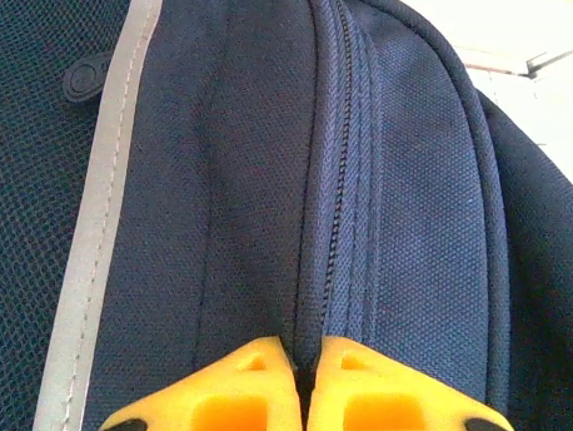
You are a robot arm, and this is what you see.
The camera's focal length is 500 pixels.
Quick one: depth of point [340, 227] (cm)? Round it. ~10 cm.
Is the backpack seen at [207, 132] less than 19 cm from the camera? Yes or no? Yes.
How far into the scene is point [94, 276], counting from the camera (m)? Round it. ~0.11 m.
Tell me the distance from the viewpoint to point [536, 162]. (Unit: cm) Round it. ~13 cm.
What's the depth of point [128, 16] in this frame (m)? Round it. ~0.12 m.
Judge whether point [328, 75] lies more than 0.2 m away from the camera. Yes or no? No.
